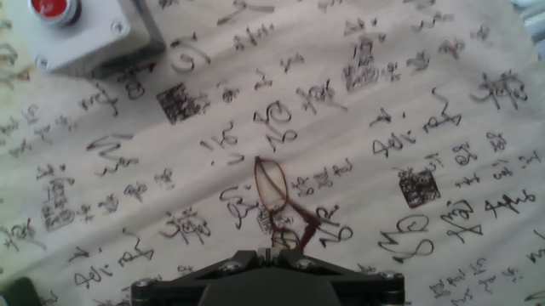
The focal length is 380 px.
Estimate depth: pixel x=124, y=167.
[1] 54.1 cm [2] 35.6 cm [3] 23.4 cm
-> [2] 35.6 cm
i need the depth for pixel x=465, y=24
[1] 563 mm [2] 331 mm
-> [2] 331 mm
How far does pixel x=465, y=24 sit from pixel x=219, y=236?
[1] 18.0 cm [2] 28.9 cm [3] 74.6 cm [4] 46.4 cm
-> [2] 28.9 cm
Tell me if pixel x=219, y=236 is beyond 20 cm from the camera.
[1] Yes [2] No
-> [1] Yes
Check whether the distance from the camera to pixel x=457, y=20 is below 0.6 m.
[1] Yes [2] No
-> [1] Yes
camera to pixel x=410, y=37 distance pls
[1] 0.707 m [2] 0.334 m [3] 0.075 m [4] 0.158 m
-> [2] 0.334 m
